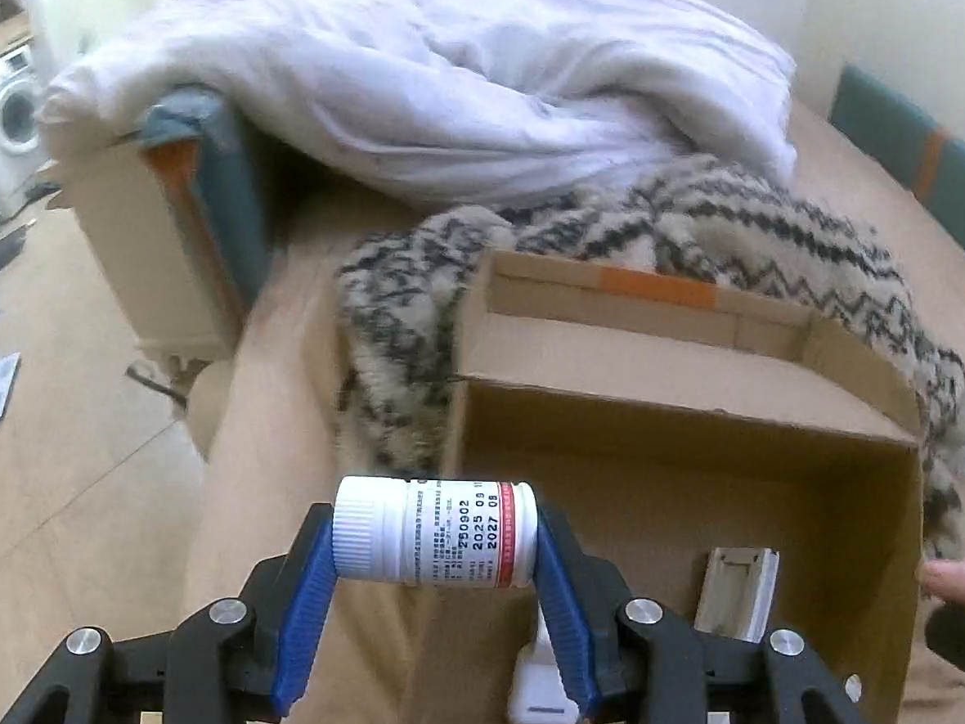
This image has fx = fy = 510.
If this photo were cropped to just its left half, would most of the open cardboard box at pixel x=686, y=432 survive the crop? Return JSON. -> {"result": "no"}
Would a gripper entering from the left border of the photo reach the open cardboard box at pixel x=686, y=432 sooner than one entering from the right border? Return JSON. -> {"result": "no"}
